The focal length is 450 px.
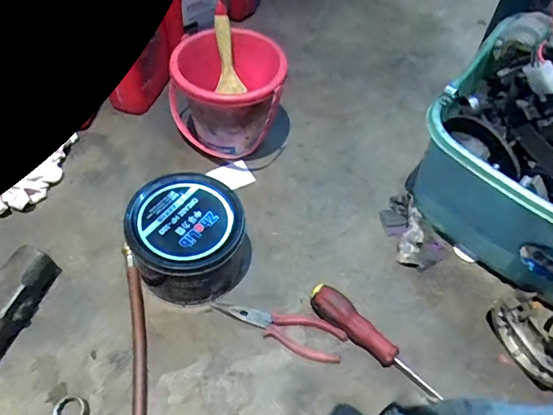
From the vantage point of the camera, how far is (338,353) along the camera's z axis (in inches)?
19.77

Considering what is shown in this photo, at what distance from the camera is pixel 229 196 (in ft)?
1.67

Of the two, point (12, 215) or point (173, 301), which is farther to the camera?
point (12, 215)

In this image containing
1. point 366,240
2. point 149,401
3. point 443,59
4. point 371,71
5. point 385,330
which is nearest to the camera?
point 149,401

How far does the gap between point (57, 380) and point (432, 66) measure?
0.77 metres

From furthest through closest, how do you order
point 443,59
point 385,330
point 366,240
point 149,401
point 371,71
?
point 371,71
point 443,59
point 366,240
point 385,330
point 149,401

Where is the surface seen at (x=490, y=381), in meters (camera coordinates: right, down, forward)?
(0.236, 0.192, 0.498)

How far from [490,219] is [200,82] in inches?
16.01

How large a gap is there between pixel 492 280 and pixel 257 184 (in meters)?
0.34

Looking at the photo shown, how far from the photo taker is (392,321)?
52.7 cm

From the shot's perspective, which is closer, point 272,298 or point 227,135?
point 272,298

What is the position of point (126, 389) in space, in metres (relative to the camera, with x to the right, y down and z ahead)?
(-0.155, 0.187, 0.466)

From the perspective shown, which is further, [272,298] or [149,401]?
[272,298]

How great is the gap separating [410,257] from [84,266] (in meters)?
0.40

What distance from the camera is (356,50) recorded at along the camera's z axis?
3.096ft

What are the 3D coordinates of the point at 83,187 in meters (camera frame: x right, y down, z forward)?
(-0.268, -0.028, 0.625)

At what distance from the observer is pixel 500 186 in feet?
1.50

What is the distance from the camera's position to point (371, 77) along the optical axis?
913mm

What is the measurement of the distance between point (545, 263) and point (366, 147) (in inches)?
11.85

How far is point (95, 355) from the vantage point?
48.6 cm

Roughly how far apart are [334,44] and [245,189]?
19.82 inches

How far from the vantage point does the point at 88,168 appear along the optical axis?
64.6 cm

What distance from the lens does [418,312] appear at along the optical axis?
0.54m
